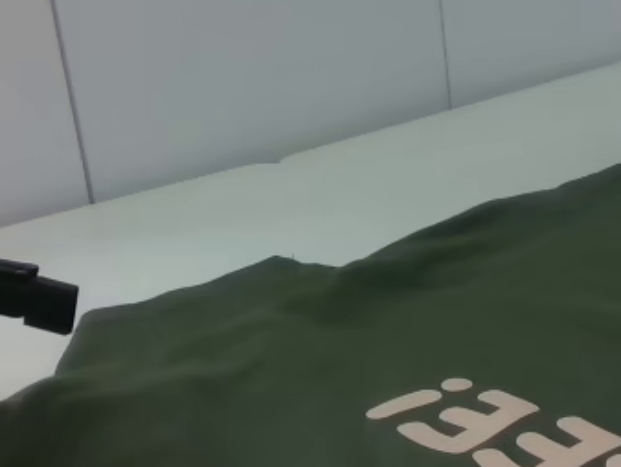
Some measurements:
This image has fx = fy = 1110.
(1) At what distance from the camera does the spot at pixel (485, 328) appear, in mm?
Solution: 528 millimetres
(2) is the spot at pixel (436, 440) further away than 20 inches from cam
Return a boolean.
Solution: False
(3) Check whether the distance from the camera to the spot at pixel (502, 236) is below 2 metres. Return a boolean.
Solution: True
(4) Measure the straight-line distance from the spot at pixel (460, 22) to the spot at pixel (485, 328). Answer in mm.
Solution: 594 millimetres
